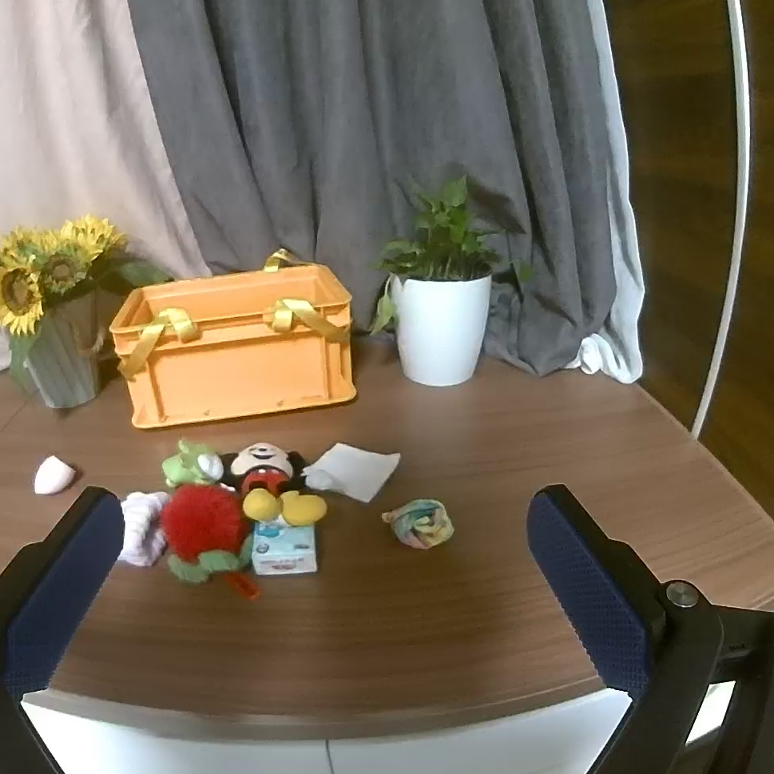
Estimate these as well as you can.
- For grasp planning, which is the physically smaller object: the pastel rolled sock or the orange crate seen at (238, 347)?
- The pastel rolled sock
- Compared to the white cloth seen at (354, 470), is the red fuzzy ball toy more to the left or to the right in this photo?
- Left
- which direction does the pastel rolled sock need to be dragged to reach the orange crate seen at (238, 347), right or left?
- Left
